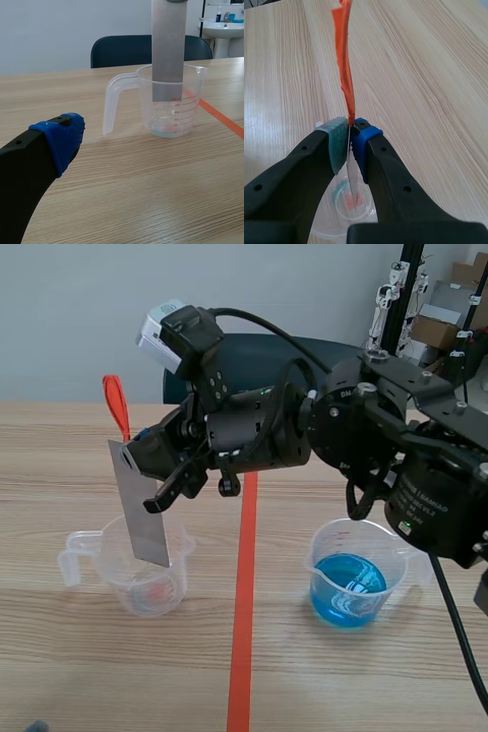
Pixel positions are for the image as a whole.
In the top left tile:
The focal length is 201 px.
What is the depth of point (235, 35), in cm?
173.1
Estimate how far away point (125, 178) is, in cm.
21.3
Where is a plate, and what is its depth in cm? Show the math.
Position in the image: (169, 48)
Opposite edges: (151, 51), (184, 51)
Size in the image = 184 - 151 = 33 px
Physical size ≈ 4.2 cm
Distance = focal length * physical size / size in the image = 201 * 4.2 / 33 = 25.6 cm
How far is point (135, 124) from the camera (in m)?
0.312
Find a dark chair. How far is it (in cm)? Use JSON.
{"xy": [143, 48], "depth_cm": 71.8}
